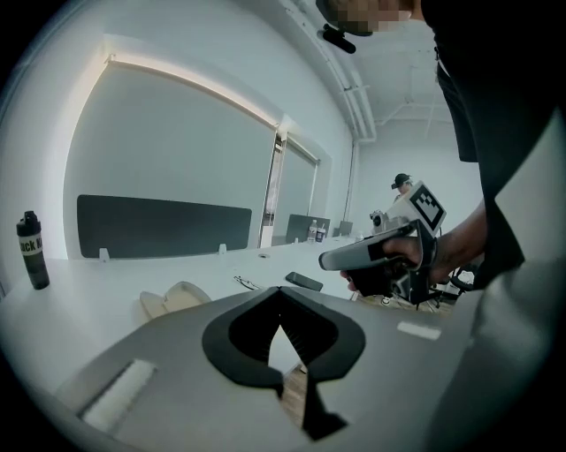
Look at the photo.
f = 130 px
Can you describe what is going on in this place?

This is a bright white room with a long pale table, dark divider panels and large covered windows. A person in dark clothing on the right holds a handheld device with a black-and-white square marker on it, and someone in a dark cap is farther back. A few items, including a bottle, lie or stand on the table.

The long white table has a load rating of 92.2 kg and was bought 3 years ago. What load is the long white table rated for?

The long white table is rated for 92.2 kg.

distance camera the spot at 172,298

27.0 centimetres

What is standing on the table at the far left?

A dark bottle

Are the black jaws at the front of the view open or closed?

Closed, tips together

Is it the spot at pixel 255,112 or the spot at pixel 212,163 that's farther from the camera?

the spot at pixel 255,112

